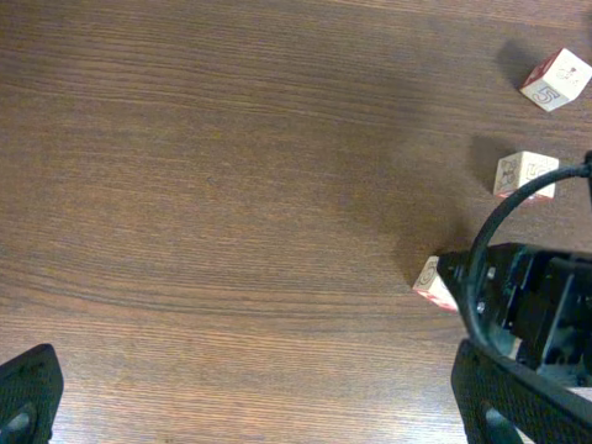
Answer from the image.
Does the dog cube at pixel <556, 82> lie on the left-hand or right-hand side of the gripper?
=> Right.
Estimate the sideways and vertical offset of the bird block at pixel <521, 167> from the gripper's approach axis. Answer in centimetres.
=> 20 centimetres to the right and 2 centimetres down.
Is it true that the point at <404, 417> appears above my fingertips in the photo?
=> No.
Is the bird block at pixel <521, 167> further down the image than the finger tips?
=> No.
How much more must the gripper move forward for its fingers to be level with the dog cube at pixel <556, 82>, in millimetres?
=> About 255 millimetres.
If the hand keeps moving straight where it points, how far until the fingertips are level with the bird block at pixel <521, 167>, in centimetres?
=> About 22 centimetres.
